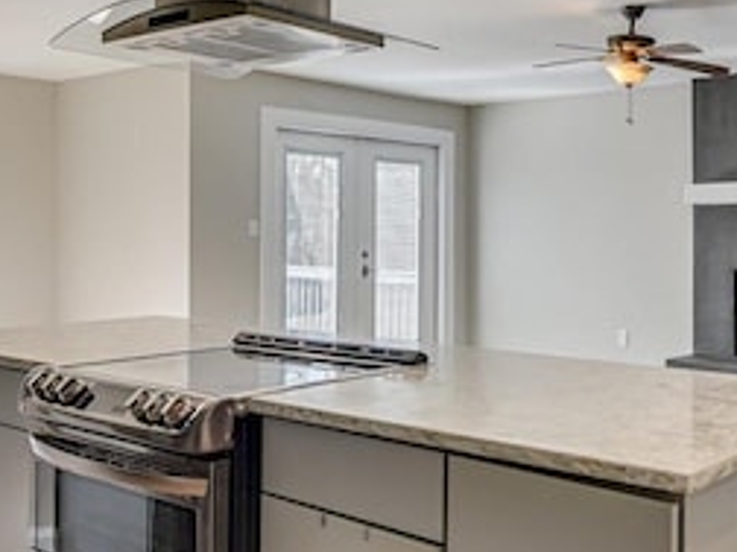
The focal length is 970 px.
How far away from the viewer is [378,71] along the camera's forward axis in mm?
7073

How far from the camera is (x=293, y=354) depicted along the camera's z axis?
2.81 meters

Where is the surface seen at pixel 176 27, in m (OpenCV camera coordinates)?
(-0.47, -0.63, 2.53)

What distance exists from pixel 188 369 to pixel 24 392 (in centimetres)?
42

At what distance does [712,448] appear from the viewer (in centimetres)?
157

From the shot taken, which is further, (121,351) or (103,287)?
(103,287)

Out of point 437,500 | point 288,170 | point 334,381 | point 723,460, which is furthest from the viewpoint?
point 288,170

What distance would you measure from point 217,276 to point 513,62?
2.56 meters

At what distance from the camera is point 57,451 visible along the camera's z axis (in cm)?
258

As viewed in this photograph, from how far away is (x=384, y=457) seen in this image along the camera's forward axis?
6.41 ft

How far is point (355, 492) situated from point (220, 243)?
523 cm

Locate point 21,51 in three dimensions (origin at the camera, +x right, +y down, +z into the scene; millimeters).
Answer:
(-2233, -1505, 6796)

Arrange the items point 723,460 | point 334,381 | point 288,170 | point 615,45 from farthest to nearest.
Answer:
point 288,170 > point 615,45 > point 334,381 > point 723,460

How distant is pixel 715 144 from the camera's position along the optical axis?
6.89 meters

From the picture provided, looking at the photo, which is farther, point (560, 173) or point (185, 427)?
point (560, 173)

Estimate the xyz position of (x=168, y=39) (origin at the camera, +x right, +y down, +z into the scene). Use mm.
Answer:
(-516, -634, 2665)

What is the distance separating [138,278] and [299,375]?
517 centimetres

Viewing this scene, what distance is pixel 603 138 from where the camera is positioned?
785 cm

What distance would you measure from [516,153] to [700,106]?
1926mm

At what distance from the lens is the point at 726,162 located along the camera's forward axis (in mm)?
6819

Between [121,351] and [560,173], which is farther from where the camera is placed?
[560,173]

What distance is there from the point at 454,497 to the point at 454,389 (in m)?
0.43

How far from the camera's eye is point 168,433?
2185 millimetres
